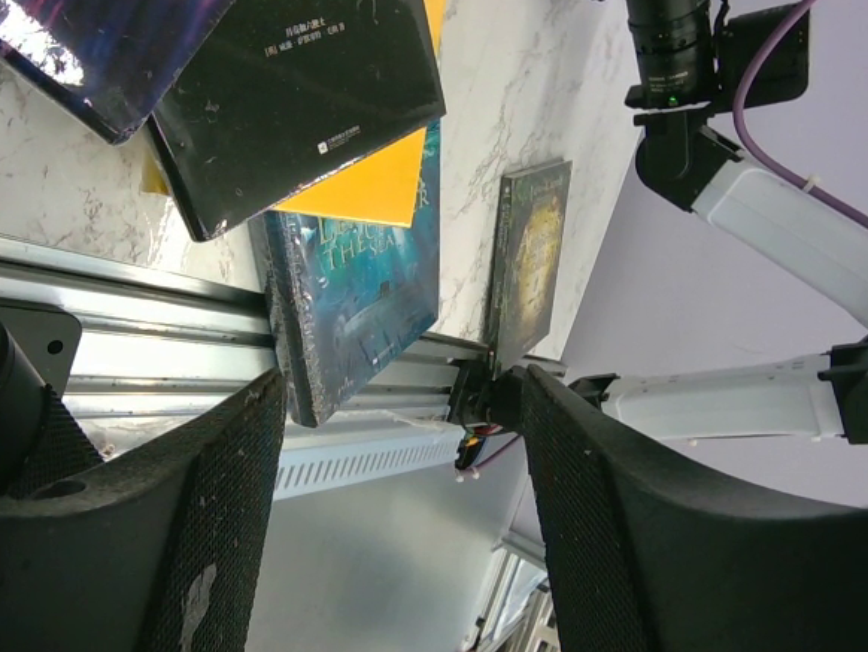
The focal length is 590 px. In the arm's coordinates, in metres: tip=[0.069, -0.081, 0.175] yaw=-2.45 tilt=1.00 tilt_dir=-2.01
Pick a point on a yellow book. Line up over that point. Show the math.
Yellow book: at (376, 190)
Spot straight below the gripper: (58, 234)
Gap right in the picture ≈ 0.139 m
Gap up in the picture ≈ -0.008 m (measured parallel to the ground, though from here the point appears above the landing spot)
Picture right, in the arm's axes = (cos(yaw), sin(yaw)) = (cos(-2.45), sin(-2.45)) = (-0.770, -0.638)
Picture up, in the arm's axes = (-sin(yaw), cos(yaw)) = (0.638, -0.770)
Move = gap right * picture right + gap up * picture up = 0.139 * (-0.770, -0.638) + (-0.008) * (0.638, -0.770) = (-0.112, -0.083) m
New position = tip + move = (0.069, -0.081) + (-0.112, -0.083) = (-0.043, -0.164) m
Distance to move = sqrt((-0.112)^2 + (-0.083)^2) = 0.139 m
Already lined up (within 0.02 m)? 0.139 >= 0.02, so no
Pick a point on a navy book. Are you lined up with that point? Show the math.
Navy book: at (349, 287)
Spot straight below the gripper: (58, 234)
Gap right in the picture ≈ 0.146 m
Gap up in the picture ≈ -0.078 m
Picture right, in the arm's axes = (cos(yaw), sin(yaw)) = (cos(-2.45), sin(-2.45)) = (-0.770, -0.638)
Picture up, in the arm's axes = (-sin(yaw), cos(yaw)) = (0.638, -0.770)
Move = gap right * picture right + gap up * picture up = 0.146 * (-0.770, -0.638) + (-0.078) * (0.638, -0.770) = (-0.162, -0.033) m
New position = tip + move = (0.069, -0.081) + (-0.162, -0.033) = (-0.093, -0.114) m
Distance to move = sqrt((-0.162)^2 + (-0.033)^2) = 0.165 m
Lined up (within 0.02 m)? 0.165 >= 0.02, so no
